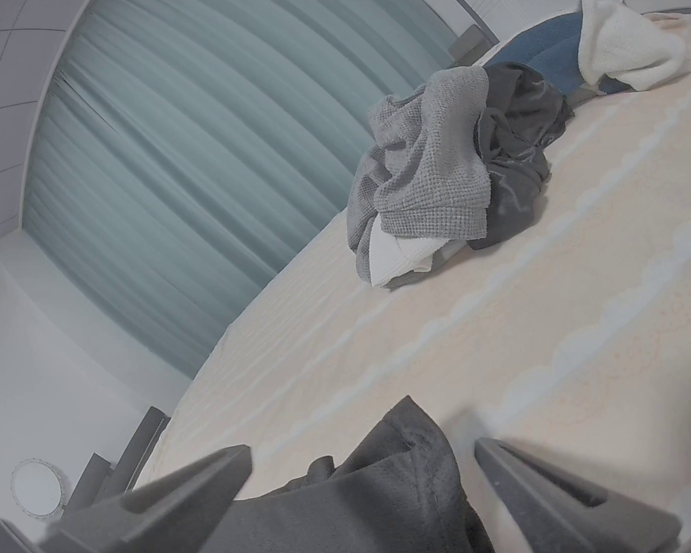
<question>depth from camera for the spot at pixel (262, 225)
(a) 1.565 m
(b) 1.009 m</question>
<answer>(a) 1.565 m</answer>
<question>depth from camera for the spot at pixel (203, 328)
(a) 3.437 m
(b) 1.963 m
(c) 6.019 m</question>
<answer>(b) 1.963 m</answer>
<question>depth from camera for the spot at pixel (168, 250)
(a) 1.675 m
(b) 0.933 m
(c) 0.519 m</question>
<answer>(a) 1.675 m</answer>
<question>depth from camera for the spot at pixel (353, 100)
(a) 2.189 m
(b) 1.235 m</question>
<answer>(b) 1.235 m</answer>
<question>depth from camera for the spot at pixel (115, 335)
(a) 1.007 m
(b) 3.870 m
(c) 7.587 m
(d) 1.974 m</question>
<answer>(d) 1.974 m</answer>
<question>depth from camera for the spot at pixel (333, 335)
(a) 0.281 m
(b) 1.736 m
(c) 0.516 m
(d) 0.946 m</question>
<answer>(a) 0.281 m</answer>
